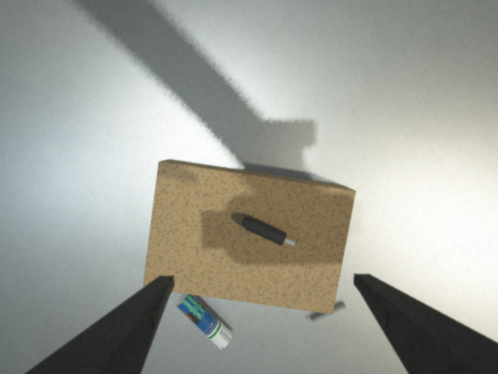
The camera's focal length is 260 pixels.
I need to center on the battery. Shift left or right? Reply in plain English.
Left.

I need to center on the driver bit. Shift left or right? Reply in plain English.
Right.

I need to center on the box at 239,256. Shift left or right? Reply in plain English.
Left.

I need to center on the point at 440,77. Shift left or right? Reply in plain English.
Right.

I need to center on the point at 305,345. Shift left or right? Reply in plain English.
Right.

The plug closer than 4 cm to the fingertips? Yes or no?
no

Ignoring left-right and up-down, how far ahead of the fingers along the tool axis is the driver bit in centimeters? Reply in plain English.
Still 12 cm.

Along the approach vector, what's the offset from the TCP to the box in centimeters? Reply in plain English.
Around 10 cm to go.

